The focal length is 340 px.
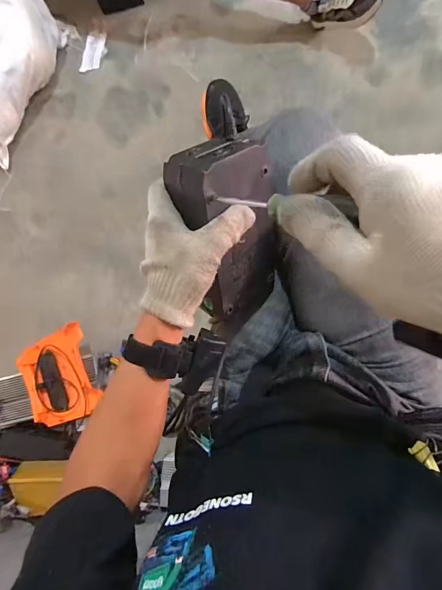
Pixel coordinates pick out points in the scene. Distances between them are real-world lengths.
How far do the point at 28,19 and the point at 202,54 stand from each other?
1.751 ft

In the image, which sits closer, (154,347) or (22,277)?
(154,347)

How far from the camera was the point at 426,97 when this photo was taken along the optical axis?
3.374 feet

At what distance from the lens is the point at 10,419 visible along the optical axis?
987 millimetres

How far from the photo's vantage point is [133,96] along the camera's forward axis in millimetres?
1139

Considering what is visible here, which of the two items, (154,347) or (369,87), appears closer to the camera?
(154,347)

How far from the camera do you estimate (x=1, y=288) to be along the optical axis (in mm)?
1140

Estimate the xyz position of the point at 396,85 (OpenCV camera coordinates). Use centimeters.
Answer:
(53.9, -64.1, 103.7)

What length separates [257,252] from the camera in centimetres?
38.8

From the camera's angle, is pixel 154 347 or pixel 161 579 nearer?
pixel 161 579

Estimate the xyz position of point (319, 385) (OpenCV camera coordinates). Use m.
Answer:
(0.111, 0.102, 0.382)

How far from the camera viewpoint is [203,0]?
3.789 ft

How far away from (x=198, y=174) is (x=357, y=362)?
27.3cm

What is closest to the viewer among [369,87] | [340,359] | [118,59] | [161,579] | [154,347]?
[161,579]

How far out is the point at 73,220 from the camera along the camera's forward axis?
110.2 centimetres

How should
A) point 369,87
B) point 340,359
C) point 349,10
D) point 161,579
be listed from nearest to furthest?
point 161,579 → point 340,359 → point 349,10 → point 369,87

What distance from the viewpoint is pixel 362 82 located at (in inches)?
41.94

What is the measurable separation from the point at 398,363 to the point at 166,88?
1136 mm

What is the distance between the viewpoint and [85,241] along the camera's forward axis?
1.10m

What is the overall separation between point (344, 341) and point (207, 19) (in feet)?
4.08

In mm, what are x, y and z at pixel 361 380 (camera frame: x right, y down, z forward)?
(163, 99, 393)

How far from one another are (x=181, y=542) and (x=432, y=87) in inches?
53.37

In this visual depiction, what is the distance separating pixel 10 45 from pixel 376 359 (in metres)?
1.29
